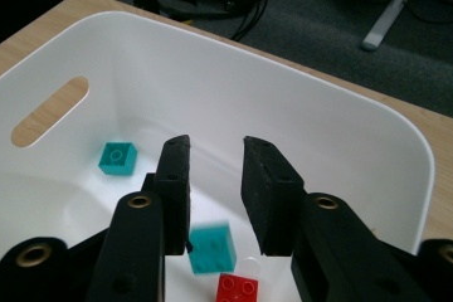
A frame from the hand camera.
need width of the small teal brick at x=117, y=159
(Unit: millimetres) -> 36
What's the distance from my viewpoint to the small teal brick at x=117, y=159 (millimetres)? -> 299
